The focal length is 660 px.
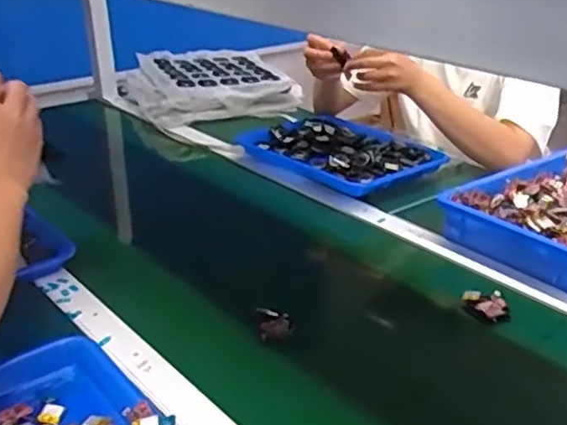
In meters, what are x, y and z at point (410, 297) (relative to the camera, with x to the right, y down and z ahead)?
(0.264, 0.175, 1.351)

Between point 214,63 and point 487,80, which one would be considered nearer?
point 487,80

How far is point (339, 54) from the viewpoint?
43.11 inches

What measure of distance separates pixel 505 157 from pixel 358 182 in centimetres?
26.6

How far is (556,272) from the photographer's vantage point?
775mm

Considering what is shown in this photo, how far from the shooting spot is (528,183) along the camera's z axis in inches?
35.52

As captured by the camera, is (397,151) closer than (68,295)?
No

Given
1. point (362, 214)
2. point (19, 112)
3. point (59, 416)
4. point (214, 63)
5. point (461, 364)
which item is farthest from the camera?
point (214, 63)

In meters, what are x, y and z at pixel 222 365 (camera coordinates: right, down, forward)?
(-0.091, 0.231, 1.001)

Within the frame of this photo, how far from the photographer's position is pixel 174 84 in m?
1.36

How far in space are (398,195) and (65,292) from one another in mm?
538

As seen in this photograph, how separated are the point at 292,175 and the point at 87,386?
21.03 inches

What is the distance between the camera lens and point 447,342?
1351 mm

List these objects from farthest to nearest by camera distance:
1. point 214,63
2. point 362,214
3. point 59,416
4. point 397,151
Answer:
point 214,63 > point 397,151 > point 362,214 > point 59,416

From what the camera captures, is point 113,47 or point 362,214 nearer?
point 362,214

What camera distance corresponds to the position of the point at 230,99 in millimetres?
1381

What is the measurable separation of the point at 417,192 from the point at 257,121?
0.44 meters

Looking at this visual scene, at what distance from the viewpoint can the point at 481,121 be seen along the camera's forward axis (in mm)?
1058

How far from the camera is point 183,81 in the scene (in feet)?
4.47

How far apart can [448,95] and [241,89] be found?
0.48m

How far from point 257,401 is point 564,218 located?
0.54 meters

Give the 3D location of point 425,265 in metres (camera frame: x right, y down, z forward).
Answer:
(0.263, 0.097, 1.202)

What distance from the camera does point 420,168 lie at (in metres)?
1.06
